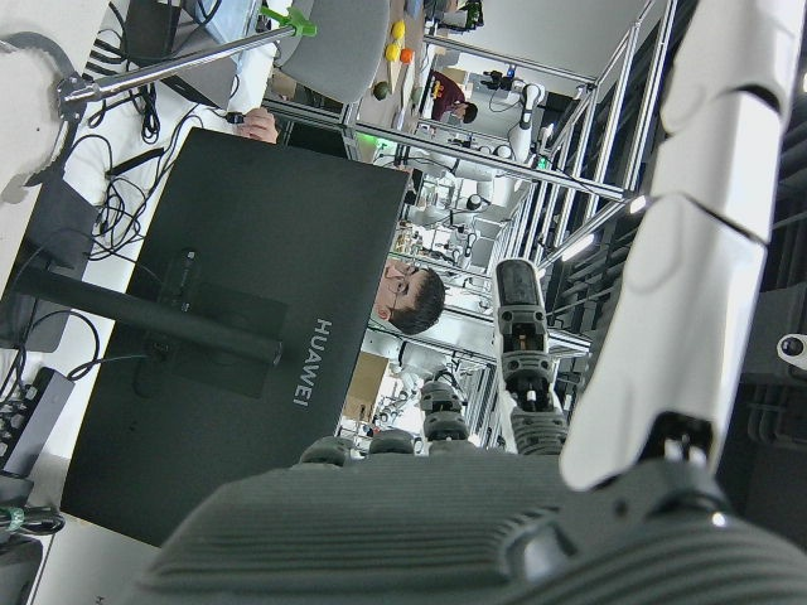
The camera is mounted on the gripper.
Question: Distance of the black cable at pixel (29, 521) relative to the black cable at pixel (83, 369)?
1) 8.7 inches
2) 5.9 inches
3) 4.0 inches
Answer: 1

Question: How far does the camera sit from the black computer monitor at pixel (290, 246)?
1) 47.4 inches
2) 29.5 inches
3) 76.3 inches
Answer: 2

